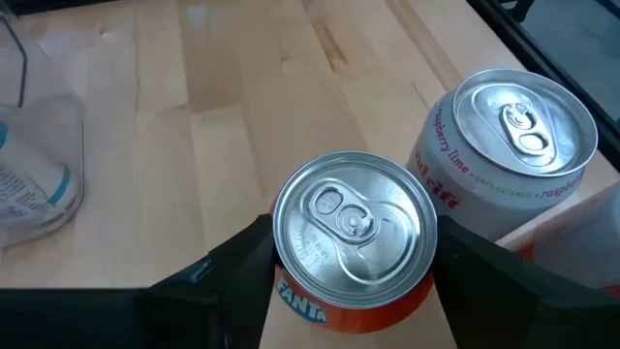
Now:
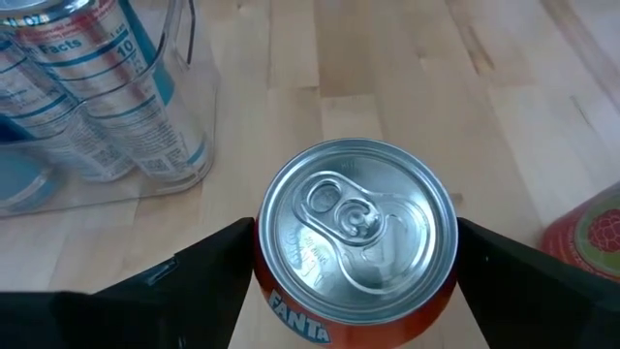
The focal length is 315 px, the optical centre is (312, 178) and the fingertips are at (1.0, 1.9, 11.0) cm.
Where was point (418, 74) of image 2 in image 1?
[280, 78]
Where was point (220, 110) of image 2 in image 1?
[89, 141]
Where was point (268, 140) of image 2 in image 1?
[141, 164]
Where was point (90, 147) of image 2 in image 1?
out of view
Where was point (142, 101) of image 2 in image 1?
out of view
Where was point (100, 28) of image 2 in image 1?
out of view
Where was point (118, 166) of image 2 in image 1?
out of view
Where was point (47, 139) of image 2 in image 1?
out of view
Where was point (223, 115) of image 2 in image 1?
[92, 146]
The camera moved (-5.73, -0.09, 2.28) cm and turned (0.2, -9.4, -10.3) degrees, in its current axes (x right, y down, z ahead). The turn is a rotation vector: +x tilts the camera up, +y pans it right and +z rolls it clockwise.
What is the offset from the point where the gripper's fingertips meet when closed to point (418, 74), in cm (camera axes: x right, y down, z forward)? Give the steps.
Same point in image 1: (280, 78)
Lens distortion: small
Without the rotation = (280, 78) rotated by (-0.2, 9.4, 10.3) degrees = (350, 80)
Shift in x = 350 − 418 = -68 px
Pixels from centre = 350 − 312 = 38 px
Depth = (focal length × move right − pixels from centre × move ahead) ÷ shift = (315 × (-5.73) − 38 × 2.28) ÷ (-68) = (-1804.95 − 86.64) ÷ (-68) = -1891.59 ÷ (-68) = 27.8 cm
Right of the camera = (x − centre x) × depth ÷ focal length = (418 − 312) × 27.8 ÷ 315 = 9.4 cm
Down from the camera = (y − centre y) × depth ÷ focal length = (74 − 178) × 27.8 ÷ 315 = -9.2 cm
From the fingertips = (right, down, depth) − fingertips = (9.4, -9.2, 27.8) − (1.0, 1.9, 11.0) = (8.4, -11.1, 16.8) cm
Is that point where the fingertips would close? no
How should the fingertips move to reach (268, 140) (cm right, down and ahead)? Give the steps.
Same point in image 1: (141, 164)
Lens distortion: small
Without the rotation = (141, 164) rotated by (-0.2, 9.4, 10.3) degrees = (207, 142)
Shift in x = 207 − 268 = -61 px
Pixels from centre = 207 − 312 = -105 px
Depth = (focal length × move right − pixels from centre × move ahead) ÷ shift = (315 × (-5.73) − (-105) × 2.28) ÷ (-61) = (-1804.95 − (-239.4)) ÷ (-61) = -1565.55 ÷ (-61) = 25.7 cm
Right of the camera = (x − centre x) × depth ÷ focal length = (268 − 312) × 25.7 ÷ 315 = -3.6 cm
Down from the camera = (y − centre y) × depth ÷ focal length = (140 − 178) × 25.7 ÷ 315 = -3.1 cm
From the fingertips = (right, down, depth) − fingertips = (-3.6, -3.1, 25.7) − (1.0, 1.9, 11.0) = (-4.6, -5.0, 14.7) cm
Is that point where the fingertips would close? no
